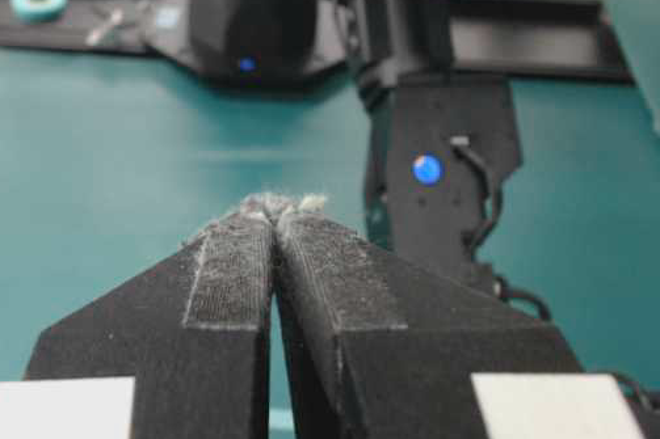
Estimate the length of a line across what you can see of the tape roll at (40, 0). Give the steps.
True size ≈ 5.2 cm
Edge pixels: (11, 4), (66, 4)
Apparent size = 66 - 11 = 55 px
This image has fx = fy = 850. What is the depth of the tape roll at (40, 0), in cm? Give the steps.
Depth = focal length * true size / apparent size = 850 * 5.2 / 55 = 80.4 cm
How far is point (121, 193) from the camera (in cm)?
61.2
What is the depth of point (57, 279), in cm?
53.7
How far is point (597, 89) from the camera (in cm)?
79.2
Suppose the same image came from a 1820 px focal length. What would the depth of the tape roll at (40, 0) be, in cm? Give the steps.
Depth = focal length * true size / apparent size = 1820 * 5.2 / 55 = 172.1 cm
